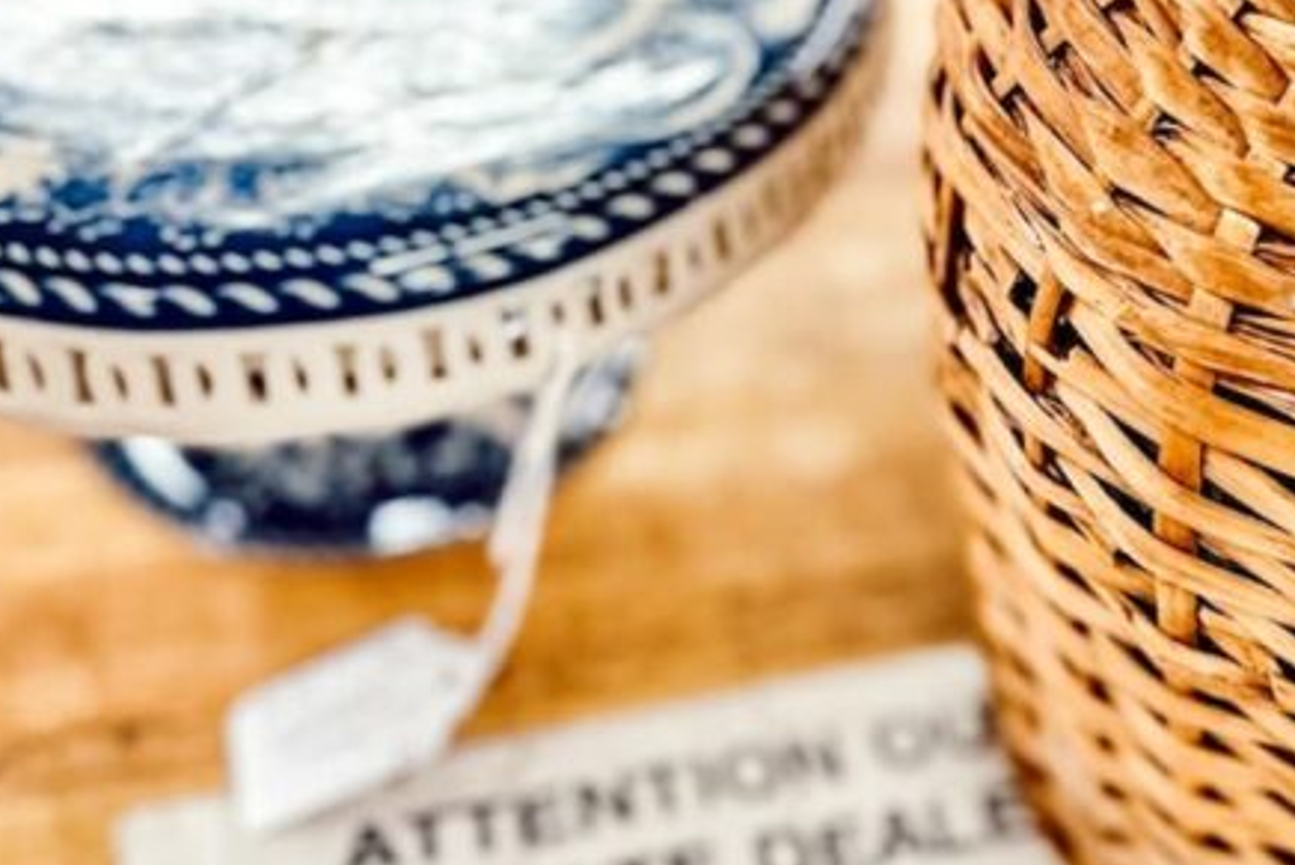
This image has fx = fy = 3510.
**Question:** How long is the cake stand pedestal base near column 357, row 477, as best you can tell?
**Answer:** 9.3 cm

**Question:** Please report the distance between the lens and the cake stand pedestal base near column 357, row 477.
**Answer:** 67.1 cm

